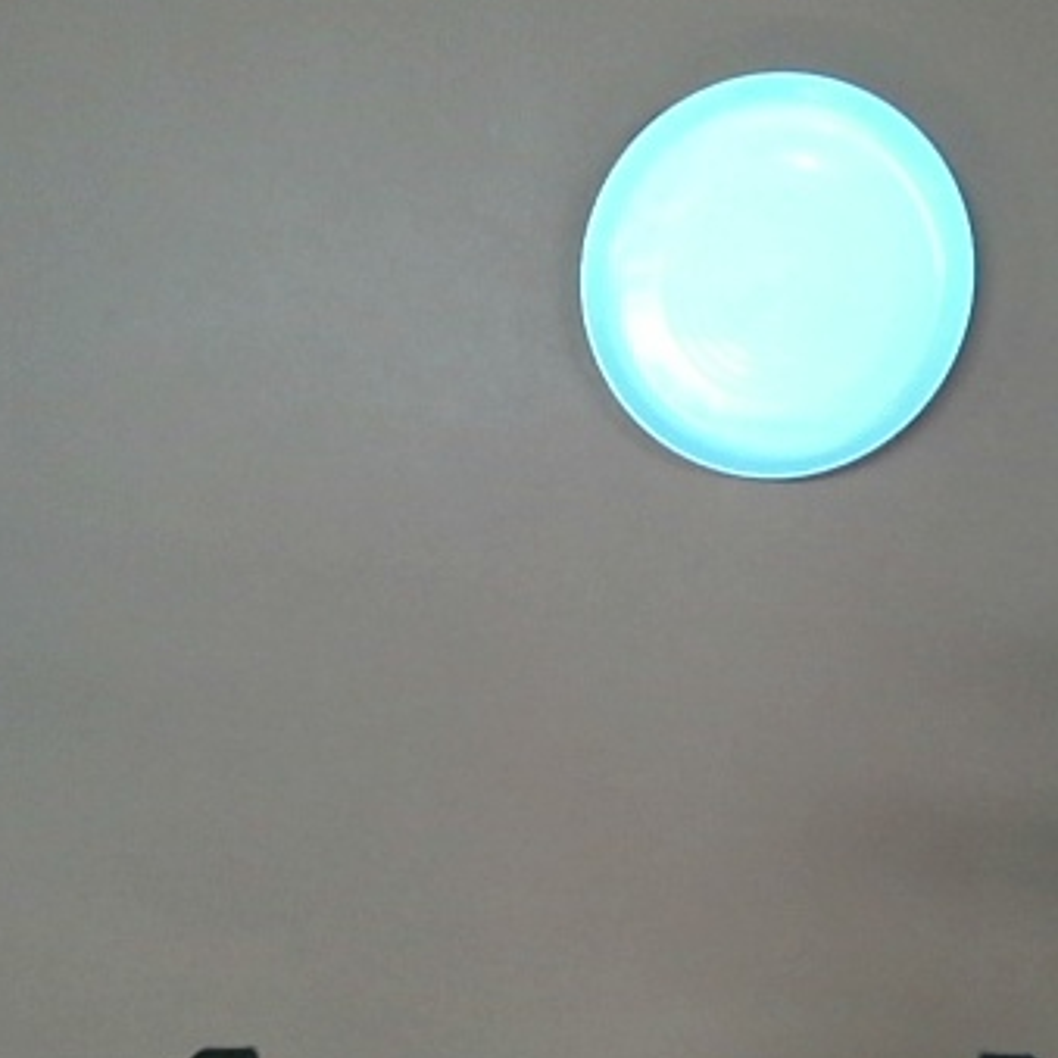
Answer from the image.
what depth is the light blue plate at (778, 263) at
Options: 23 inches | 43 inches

23 inches

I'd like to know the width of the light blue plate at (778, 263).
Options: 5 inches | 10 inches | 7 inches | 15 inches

7 inches

